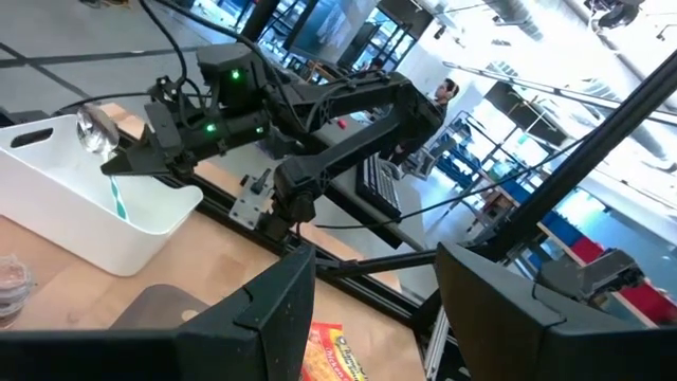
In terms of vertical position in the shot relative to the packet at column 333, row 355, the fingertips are further up.
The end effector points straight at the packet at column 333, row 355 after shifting 2.1 cm to the left and 30.8 cm down.
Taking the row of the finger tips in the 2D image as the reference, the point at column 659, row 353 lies below it.
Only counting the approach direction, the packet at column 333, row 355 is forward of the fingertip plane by 26.4 cm.
